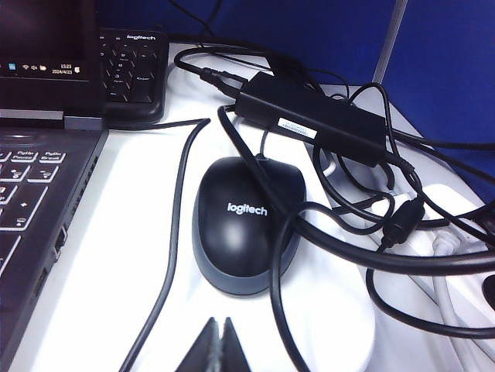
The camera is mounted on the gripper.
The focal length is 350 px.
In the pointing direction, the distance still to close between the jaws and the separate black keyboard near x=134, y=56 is 0.285 metres.
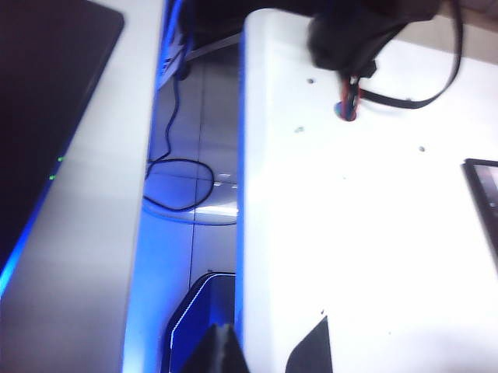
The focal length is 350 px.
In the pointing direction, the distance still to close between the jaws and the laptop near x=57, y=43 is 0.105 metres.
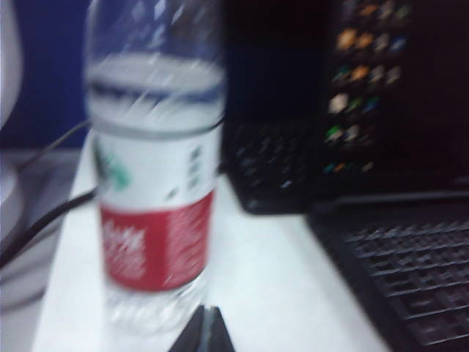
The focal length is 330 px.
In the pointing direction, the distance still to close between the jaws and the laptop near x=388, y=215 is 0.183 metres.
